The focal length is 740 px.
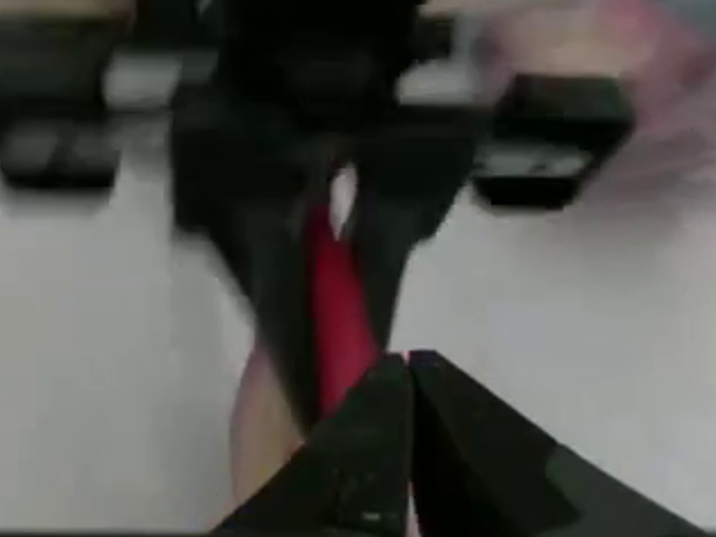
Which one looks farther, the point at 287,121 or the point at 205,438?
the point at 205,438

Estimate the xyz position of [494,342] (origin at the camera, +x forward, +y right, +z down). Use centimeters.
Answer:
(31.5, 5.7, 3.1)

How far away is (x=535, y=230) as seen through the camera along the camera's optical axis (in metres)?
0.388

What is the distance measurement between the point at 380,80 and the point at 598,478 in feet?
0.500

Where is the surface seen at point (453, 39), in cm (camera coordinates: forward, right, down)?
(55.7, 7.1, -17.3)

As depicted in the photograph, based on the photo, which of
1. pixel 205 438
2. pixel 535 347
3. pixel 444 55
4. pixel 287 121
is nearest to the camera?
pixel 287 121

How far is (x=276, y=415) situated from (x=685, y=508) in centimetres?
15.7

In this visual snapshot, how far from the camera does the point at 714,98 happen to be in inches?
15.05

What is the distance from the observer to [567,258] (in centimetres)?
36.9

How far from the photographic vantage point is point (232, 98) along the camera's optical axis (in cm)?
19.1

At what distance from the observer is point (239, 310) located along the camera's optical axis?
315 millimetres

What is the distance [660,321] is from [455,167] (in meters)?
0.184

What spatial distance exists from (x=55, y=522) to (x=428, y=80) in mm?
399

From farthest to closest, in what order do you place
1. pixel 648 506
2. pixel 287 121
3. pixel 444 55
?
pixel 444 55 > pixel 287 121 > pixel 648 506

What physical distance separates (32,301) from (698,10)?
1.063 ft

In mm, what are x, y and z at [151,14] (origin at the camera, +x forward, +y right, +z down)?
(513, -148, -180)

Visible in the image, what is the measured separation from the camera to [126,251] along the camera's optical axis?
34.2 cm

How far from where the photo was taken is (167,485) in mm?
242

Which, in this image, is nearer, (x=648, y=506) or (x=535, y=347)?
(x=648, y=506)

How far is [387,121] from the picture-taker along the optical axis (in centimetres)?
19.5

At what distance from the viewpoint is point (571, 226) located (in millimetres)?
395

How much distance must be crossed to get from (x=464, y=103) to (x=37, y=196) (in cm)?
13.0

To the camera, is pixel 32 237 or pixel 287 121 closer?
pixel 287 121
